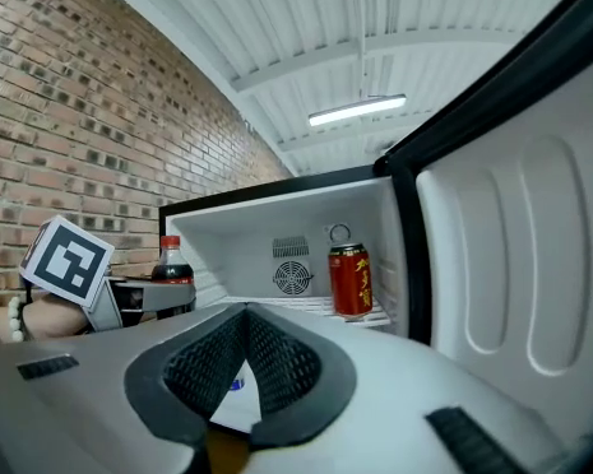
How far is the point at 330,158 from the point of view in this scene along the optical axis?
373.2cm

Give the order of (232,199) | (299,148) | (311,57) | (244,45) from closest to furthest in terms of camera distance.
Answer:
(232,199), (244,45), (311,57), (299,148)

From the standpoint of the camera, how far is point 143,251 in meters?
0.62

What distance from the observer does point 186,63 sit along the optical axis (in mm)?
803

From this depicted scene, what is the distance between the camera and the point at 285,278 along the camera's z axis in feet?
1.53

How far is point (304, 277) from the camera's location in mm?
460

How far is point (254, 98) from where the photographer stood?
6.002ft

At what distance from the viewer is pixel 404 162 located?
0.605ft

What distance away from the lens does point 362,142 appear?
3181mm

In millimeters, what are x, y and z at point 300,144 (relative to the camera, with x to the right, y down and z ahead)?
(106, -1518, 2992)

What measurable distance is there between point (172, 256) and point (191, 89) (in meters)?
1.24

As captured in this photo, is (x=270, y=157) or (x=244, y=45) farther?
(x=270, y=157)

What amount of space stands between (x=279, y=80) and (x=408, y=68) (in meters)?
1.47

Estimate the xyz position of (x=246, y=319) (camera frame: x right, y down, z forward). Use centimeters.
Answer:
(-2.6, 4.7, 10.2)

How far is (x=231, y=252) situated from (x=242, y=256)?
35mm

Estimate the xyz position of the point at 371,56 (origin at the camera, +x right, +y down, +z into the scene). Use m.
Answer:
(0.790, -1.594, 1.324)

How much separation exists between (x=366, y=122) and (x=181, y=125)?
9.543ft

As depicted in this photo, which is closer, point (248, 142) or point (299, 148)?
point (248, 142)

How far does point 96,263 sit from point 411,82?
2.99 m

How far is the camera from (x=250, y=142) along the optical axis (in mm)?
1725

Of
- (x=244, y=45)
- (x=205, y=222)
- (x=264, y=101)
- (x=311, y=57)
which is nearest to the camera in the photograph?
(x=205, y=222)

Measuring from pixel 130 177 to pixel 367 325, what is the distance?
86.7 cm

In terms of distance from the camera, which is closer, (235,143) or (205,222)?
(205,222)
